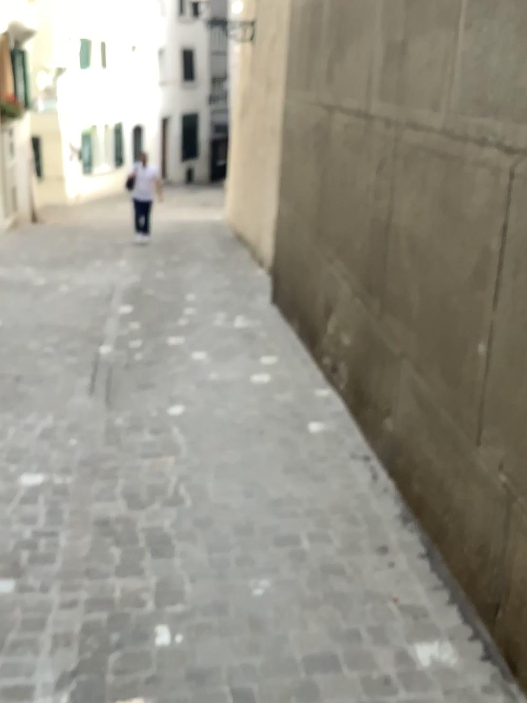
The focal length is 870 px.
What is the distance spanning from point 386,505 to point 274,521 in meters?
0.47

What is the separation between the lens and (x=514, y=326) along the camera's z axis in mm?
2349

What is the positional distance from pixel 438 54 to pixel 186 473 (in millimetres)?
2010

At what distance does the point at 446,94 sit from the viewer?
2.98 metres

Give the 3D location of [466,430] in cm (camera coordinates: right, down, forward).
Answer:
(65, 25, 277)

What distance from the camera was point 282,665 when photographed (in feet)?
7.94

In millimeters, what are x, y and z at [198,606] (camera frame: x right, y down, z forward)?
(-203, 796, 2735)

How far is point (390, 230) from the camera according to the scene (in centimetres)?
378

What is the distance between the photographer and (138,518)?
3.36 metres

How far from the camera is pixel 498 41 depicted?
2.48 metres

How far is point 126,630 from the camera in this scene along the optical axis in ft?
8.55

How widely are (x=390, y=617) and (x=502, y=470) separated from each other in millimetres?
596

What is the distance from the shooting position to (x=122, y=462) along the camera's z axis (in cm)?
396

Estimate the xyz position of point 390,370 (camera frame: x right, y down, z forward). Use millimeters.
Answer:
(546, 79, 3731)

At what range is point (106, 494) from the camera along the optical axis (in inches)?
141
